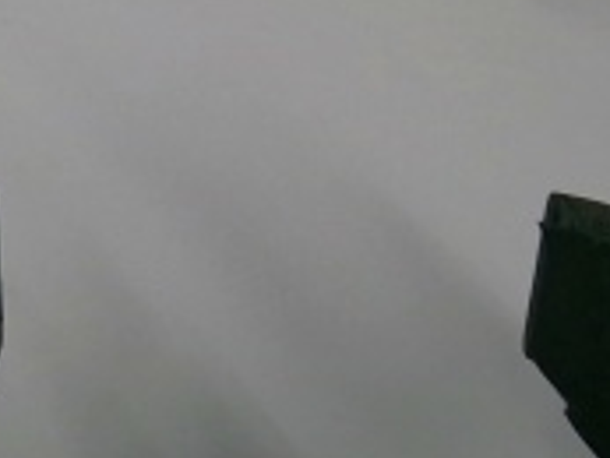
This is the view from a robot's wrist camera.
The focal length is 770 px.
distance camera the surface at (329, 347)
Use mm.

158 millimeters

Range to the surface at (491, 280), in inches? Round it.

7 inches

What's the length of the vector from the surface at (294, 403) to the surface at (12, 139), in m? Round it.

0.09 meters

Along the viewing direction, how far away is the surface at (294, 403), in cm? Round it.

15 centimeters

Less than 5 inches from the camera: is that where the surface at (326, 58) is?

No

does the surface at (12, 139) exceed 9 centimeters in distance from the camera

Yes

